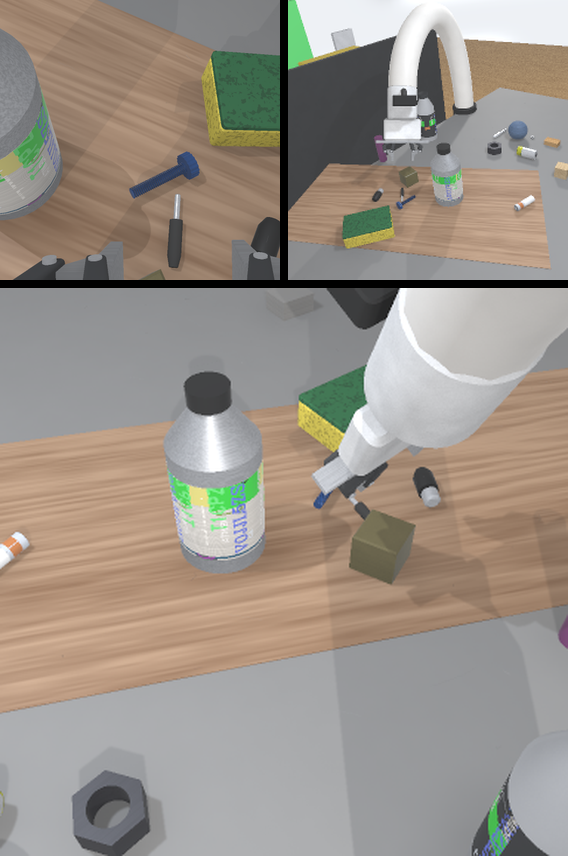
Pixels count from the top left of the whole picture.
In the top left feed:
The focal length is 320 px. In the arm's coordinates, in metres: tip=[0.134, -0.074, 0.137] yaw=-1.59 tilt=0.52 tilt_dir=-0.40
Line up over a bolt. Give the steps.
Bolt: pixel (183, 168)
Where the gripper would land: (158, 274)
Gap right in the image ≈ 0.021 m
Gap up in the image ≈ 0.070 m
Image right, in the arm's axes = (cos(yaw), sin(yaw)) = (cos(-1.59), sin(-1.59)) = (-0.019, -1.000)
Image up, in the arm's axes = (-sin(yaw), cos(yaw)) = (1.000, -0.019)
Move = gap right · image right + gap up · image up = 0.021 · (-0.019, -1.000) + 0.070 · (1.000, -0.019) = (0.070, -0.022) m
New position = tip + move = (0.134, -0.074) + (0.070, -0.022) = (0.204, -0.096) m
Distance to move = √(0.070² + (-0.022)²) = 0.073 m
Lined up before moving (within 0.02 m)? 0.073 ≥ 0.02, so no
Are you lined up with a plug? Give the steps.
Plug: pixel (175, 235)
Where the gripper would land: (158, 274)
Gap right in the image ≈ 0.015 m
Gap up in the image ≈ 0.024 m
Image right, in the arm's axes = (cos(yaw), sin(yaw)) = (cos(-1.59), sin(-1.59)) = (-0.019, -1.000)
Image up, in the arm's axes = (-sin(yaw), cos(yaw)) = (1.000, -0.019)
Move = gap right · image right + gap up · image up = 0.015 · (-0.019, -1.000) + 0.024 · (1.000, -0.019) = (0.024, -0.015) m
New position = tip + move = (0.134, -0.074) + (0.024, -0.015) = (0.158, -0.089) m
Distance to move = √(0.024² + (-0.015)²) = 0.028 m
Lined up (within 0.02 m)? 0.028 ≥ 0.02, so no
